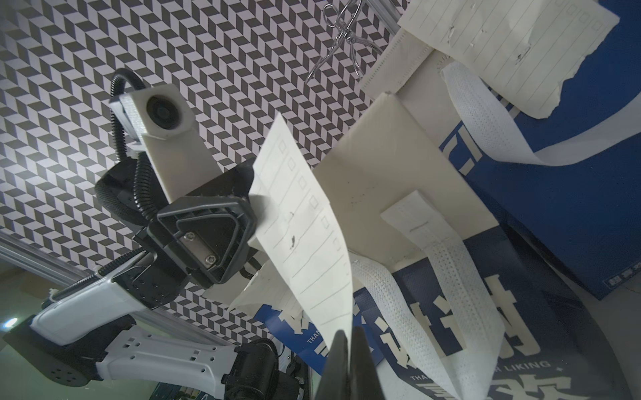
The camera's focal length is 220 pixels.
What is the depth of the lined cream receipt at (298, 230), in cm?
10.7
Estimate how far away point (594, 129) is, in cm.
14.7
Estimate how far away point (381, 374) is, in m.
0.305
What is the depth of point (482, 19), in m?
0.161
